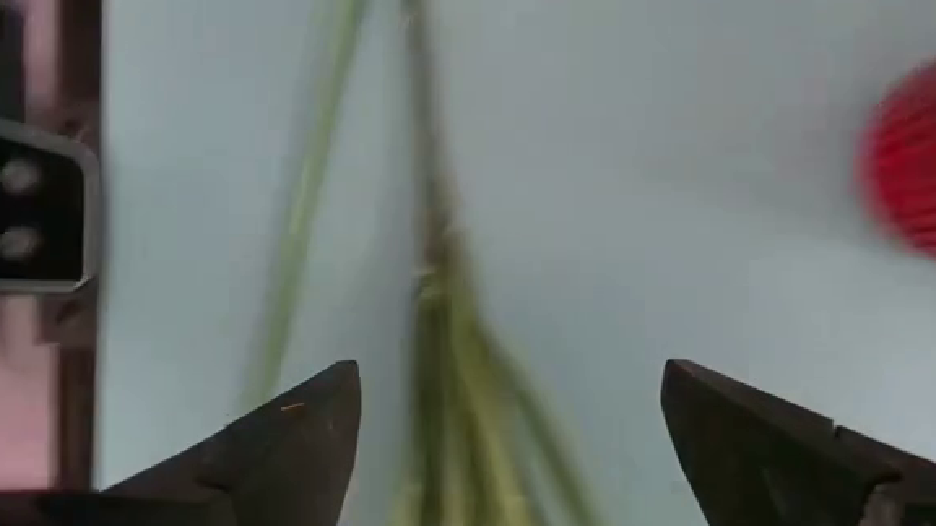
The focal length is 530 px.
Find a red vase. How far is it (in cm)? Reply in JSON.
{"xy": [927, 127], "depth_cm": 12.6}
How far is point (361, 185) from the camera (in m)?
0.170
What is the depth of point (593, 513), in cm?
16.4
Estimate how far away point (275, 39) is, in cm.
17.0
